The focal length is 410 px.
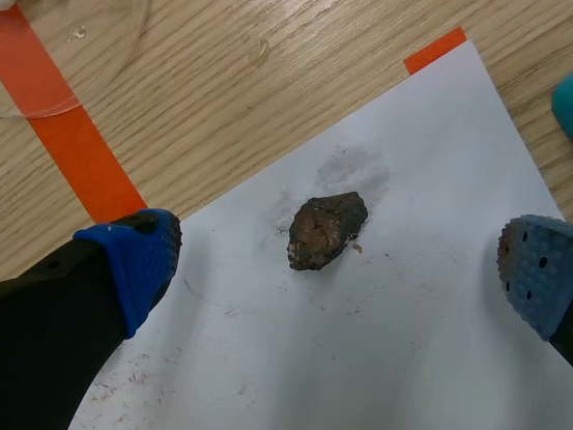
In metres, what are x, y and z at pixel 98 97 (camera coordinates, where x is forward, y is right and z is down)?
(0.138, -0.063, -0.039)

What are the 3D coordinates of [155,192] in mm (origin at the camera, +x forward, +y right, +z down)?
(140, -44, -8)

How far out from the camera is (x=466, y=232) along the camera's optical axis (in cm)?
12.9

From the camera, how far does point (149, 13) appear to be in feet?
0.434

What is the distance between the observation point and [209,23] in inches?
5.14

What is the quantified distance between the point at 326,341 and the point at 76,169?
10.5 centimetres

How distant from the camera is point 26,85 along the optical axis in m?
0.139

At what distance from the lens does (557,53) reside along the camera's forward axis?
0.395 feet

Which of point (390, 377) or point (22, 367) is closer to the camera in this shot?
point (22, 367)

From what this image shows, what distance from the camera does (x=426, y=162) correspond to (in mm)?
128

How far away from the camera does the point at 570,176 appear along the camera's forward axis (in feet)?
0.407

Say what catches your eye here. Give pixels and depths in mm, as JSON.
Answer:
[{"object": "brown mineral", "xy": [326, 230], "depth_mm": 115}, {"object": "white sheet", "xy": [395, 381], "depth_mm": 139}, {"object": "bench", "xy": [268, 62], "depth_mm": 130}]

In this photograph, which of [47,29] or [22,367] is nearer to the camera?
[22,367]

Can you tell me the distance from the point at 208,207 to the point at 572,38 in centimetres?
12.3

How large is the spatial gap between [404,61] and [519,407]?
12.2cm

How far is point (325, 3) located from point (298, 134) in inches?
1.59

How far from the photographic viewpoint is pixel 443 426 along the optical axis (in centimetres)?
13.9
